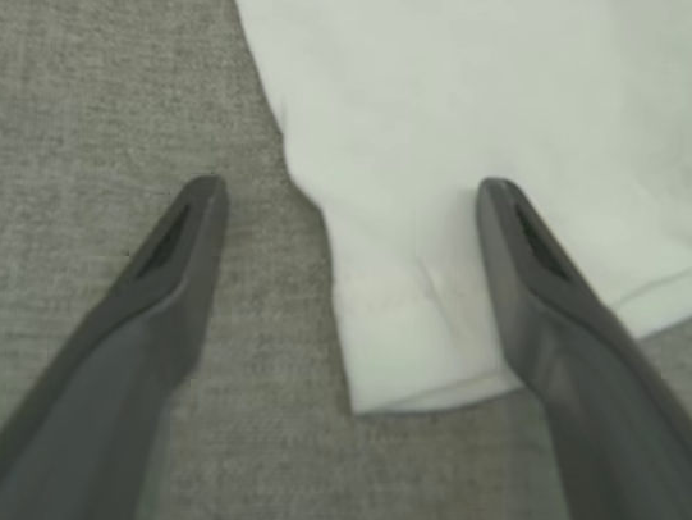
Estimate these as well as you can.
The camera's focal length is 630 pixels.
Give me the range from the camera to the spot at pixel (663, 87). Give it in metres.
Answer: 0.11 m
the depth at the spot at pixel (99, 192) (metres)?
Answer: 0.09 m
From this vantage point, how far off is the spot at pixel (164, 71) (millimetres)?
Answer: 99 mm
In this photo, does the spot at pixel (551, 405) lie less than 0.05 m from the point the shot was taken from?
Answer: nope
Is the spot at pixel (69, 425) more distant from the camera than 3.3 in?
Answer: nope
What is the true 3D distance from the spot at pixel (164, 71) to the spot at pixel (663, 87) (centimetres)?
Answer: 9 cm
